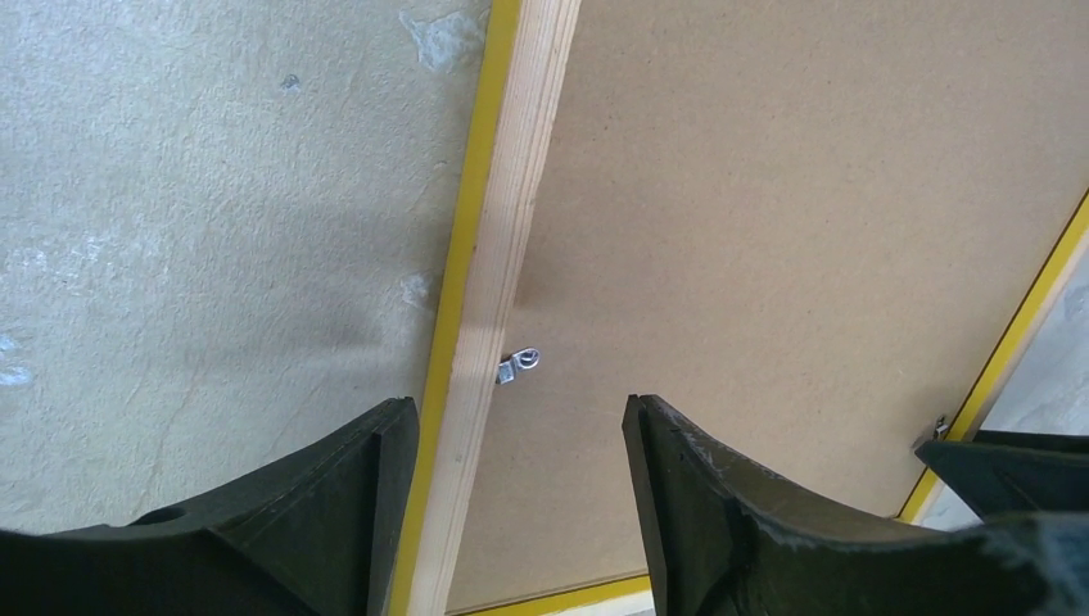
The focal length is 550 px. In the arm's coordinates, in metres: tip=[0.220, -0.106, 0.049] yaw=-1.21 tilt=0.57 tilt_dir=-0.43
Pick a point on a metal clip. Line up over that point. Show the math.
Metal clip: at (523, 359)
Where the gripper would land: (491, 361)
Error right in the picture: about 0.014 m
Error up in the picture: about -0.006 m
Picture right, in the arm's axes = (cos(yaw), sin(yaw)) = (cos(-1.21), sin(-1.21)) = (0.353, -0.936)
Picture up, in the arm's axes = (-sin(yaw), cos(yaw)) = (0.936, 0.353)
Move = error right * picture right + error up * picture up = 0.014 * (0.353, -0.936) + (-0.006) * (0.936, 0.353) = (-0.001, -0.015) m
New position = tip + move = (0.220, -0.106) + (-0.001, -0.015) = (0.219, -0.121) m
Length of the move = sqrt((-0.001)^2 + (-0.015)^2) = 0.015 m
Lined up before moving (within 0.02 m)? 0.015 < 0.02, so yes
